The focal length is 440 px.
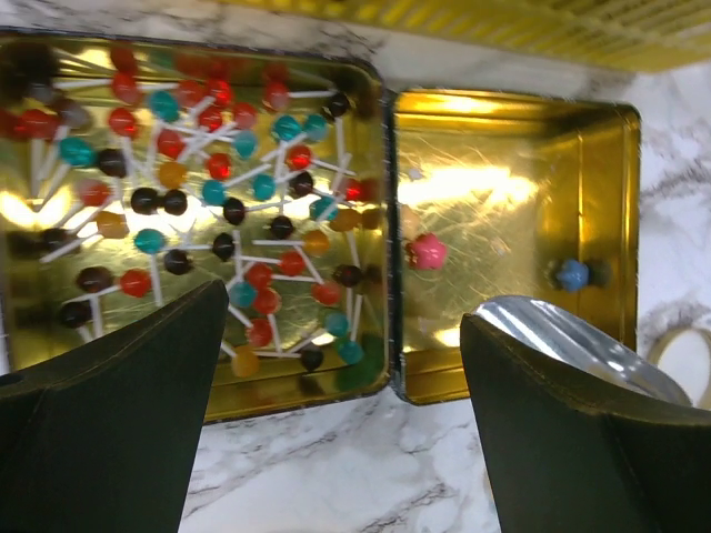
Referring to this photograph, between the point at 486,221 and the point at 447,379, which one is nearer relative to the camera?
the point at 447,379

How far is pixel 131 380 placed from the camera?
0.091 metres

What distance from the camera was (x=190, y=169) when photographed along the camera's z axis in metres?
0.240

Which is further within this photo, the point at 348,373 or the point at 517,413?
the point at 348,373

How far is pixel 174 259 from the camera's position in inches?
9.28

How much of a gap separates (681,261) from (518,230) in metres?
0.172

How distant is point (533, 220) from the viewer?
1.023ft

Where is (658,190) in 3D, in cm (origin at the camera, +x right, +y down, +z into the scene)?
(24.5, -6.6, 35.1)

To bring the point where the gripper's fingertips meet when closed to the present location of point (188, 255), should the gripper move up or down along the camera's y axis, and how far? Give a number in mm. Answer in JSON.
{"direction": "up", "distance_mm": 28}

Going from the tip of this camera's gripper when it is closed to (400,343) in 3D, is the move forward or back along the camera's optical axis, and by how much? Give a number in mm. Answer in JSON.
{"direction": "forward", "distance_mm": 80}

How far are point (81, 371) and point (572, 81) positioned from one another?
35.2 centimetres

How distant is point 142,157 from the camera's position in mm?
232

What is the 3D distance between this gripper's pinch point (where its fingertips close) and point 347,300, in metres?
0.118

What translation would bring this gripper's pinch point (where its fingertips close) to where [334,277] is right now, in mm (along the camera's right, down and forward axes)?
(-8, -16, 118)

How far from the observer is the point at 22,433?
0.062 metres

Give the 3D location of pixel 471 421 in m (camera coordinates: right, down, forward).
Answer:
(0.081, 0.107, 0.311)

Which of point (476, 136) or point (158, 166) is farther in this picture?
point (476, 136)

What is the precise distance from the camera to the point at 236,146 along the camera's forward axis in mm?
245

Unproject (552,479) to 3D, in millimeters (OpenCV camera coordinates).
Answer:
(37, 39, 82)

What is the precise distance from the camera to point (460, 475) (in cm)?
31.2

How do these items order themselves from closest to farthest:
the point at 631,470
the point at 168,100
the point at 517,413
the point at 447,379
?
the point at 631,470, the point at 517,413, the point at 168,100, the point at 447,379

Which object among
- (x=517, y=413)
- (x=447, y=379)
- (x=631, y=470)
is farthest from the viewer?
(x=447, y=379)

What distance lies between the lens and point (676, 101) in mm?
350

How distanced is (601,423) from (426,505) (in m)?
0.279

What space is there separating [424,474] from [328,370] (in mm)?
109

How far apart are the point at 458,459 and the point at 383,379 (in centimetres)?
12.4

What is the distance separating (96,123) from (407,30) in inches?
7.24
